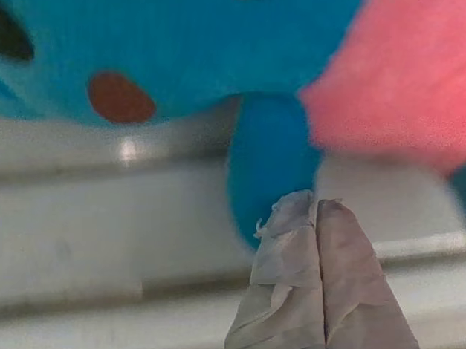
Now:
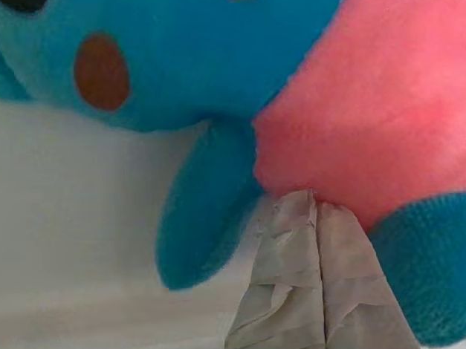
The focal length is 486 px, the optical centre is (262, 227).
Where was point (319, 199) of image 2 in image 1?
moved
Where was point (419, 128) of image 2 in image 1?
moved
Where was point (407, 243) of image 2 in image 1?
moved
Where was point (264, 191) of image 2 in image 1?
moved
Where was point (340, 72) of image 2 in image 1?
moved
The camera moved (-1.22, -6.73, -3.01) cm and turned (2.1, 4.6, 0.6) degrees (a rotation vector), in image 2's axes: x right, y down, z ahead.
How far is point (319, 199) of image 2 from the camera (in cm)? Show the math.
Match in image 1: it moved, so can't triangulate
Depth ~ 12.9 cm
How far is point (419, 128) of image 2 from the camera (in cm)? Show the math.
Match in image 1: it moved, so can't triangulate
Depth ~ 11.6 cm
